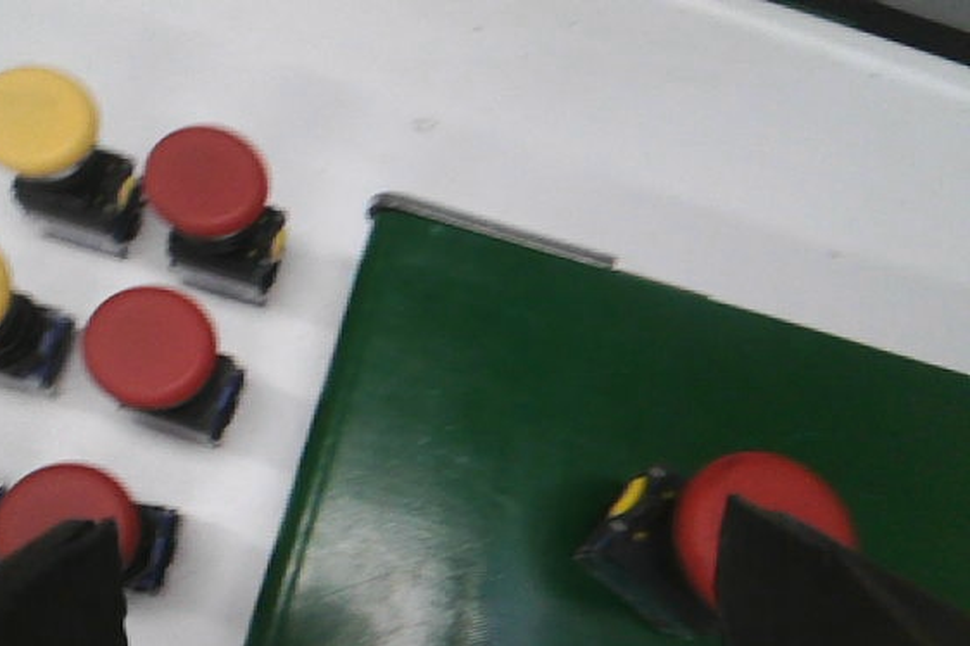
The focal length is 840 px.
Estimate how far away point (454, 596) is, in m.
0.243
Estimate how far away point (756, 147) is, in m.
0.373
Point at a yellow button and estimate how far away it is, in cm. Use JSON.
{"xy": [35, 120], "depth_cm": 25.9}
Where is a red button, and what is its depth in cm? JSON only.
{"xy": [204, 173], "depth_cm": 26.1}
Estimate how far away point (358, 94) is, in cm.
35.9
